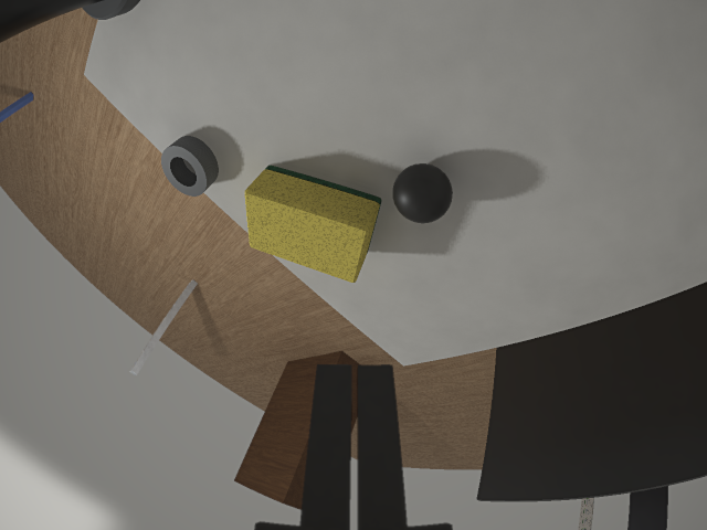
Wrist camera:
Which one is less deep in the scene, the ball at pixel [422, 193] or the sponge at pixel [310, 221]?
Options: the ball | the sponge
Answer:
the ball
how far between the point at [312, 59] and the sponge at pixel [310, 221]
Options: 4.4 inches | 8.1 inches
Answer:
4.4 inches
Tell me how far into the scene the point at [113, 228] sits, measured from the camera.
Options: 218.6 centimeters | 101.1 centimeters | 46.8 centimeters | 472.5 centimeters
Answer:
218.6 centimeters
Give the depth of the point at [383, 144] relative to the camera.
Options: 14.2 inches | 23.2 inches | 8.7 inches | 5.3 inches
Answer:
8.7 inches
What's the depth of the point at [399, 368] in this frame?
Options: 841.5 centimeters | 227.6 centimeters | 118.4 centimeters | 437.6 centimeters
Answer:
227.6 centimeters
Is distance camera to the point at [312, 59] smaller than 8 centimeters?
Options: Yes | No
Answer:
No
